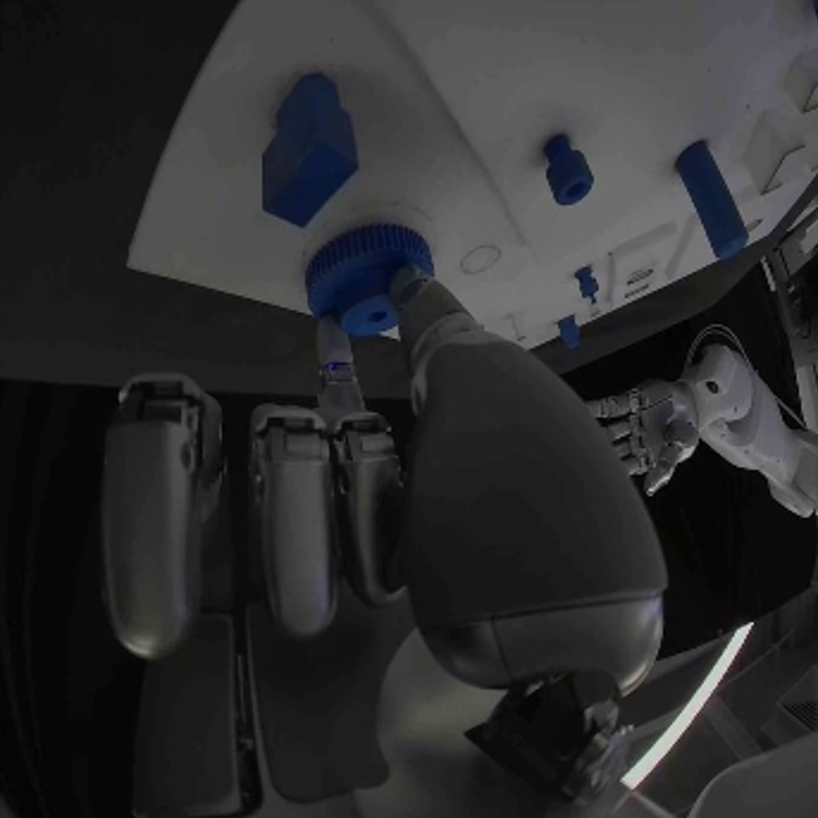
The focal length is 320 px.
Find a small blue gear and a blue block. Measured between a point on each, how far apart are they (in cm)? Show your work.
Small blue gear: at (351, 275), depth ≈ 13.4 cm
Blue block: at (311, 151), depth ≈ 6.0 cm
Gap across the image ≈ 0.5 cm
Depth gap = 13.4 - 6.0 = 7.4 cm
Distance = √(gap across the image² + depth gap²) = √(0.5² + 7.4²) = 7.4 cm
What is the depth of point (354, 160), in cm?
6.5
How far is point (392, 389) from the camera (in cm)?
37.6
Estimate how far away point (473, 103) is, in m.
0.072
